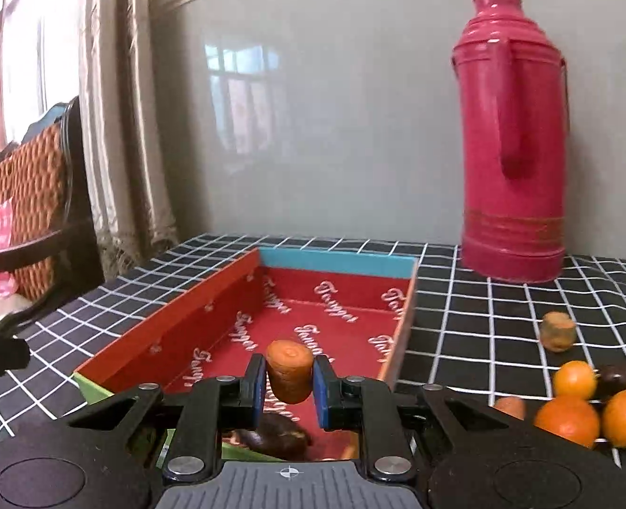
Hey, which is nearer the camera, the red box at 328,325 or the brown chunk at 557,337?
Answer: The brown chunk
I'm checking: the tall red thermos at 512,165 further than 50 cm from the camera? Reply YES or NO.
Answer: NO
Is the camera closer to pixel 343,372 than to the orange carrot chunk at 289,370? Reply YES or NO.
Answer: NO
Pixel 237,455 or pixel 82,168: which one is farther away from the camera?
Answer: Pixel 82,168
Pixel 361,68 — depth?
Answer: 51 cm
For the log: distance between the red box at 328,325 and pixel 361,68?
Answer: 42 cm
